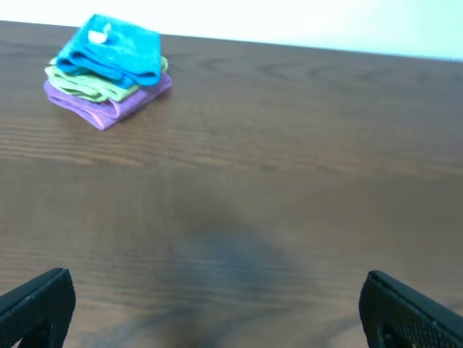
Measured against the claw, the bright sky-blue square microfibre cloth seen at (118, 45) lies left.
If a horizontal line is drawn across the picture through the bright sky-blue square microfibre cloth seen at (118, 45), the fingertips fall below it.
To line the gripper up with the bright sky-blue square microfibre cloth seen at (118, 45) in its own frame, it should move 13.2 centimetres to the left and 4.3 centimetres up.
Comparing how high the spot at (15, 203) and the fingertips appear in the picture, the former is higher.
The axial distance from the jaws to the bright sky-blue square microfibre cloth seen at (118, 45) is 38.8 centimetres.
